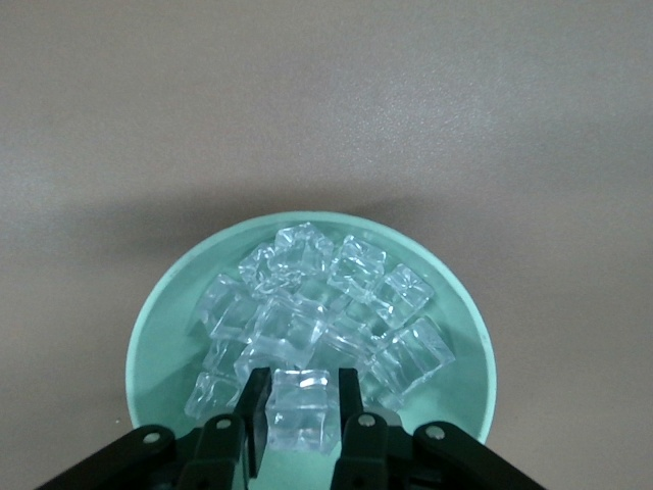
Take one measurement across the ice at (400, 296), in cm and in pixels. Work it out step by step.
Real size ~ 1.9 cm
Edges: (383, 279), (415, 311)
Size in the image = sqrt((415 - 383)**2 + (311 - 279)**2) = 45 px
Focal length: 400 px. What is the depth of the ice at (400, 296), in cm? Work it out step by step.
Distance from the camera = focal length * real size / size in the image = 400 * 1.9 / 45 = 16.9 cm
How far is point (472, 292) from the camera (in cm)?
19.0
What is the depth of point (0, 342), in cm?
20.3
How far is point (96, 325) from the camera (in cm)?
20.0
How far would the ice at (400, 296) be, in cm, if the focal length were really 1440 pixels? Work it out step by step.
Distance from the camera = focal length * real size / size in the image = 1440 * 1.9 / 45 = 60.8 cm
